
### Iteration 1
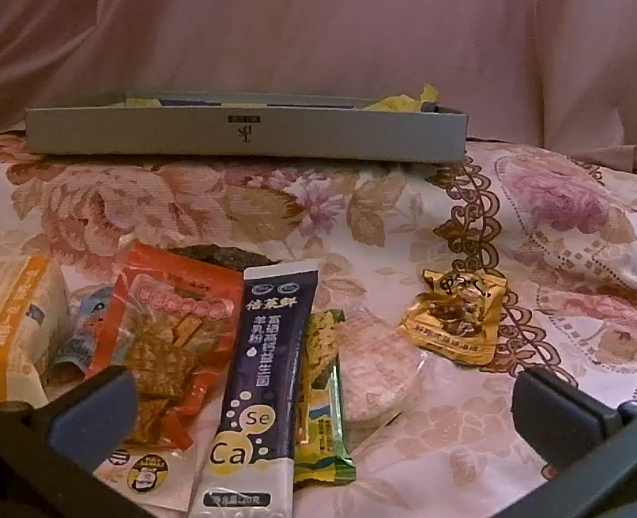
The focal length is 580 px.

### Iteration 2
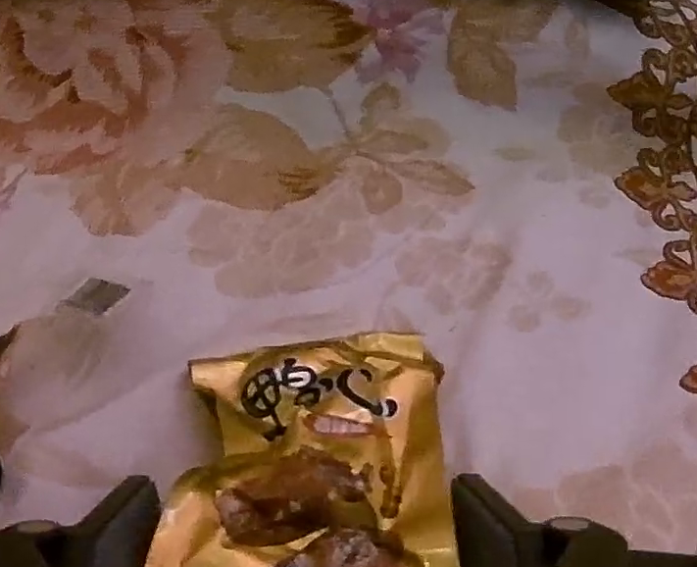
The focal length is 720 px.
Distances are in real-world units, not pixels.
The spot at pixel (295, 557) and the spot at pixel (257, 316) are 8.7 cm apart.
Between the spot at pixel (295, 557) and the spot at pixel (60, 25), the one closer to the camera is the spot at pixel (295, 557).
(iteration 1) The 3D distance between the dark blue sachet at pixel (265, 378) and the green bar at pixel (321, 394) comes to 2.7 cm.
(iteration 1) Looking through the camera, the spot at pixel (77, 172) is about 42.5 cm away.
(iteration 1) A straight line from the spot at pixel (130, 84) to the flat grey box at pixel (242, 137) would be 31.0 cm long.
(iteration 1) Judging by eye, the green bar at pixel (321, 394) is 27.1 cm from the camera.
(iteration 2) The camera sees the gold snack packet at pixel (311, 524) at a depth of 13.3 cm.
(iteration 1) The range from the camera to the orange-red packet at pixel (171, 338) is 30.8 cm.
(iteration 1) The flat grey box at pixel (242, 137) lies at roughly 41.8 cm from the camera.
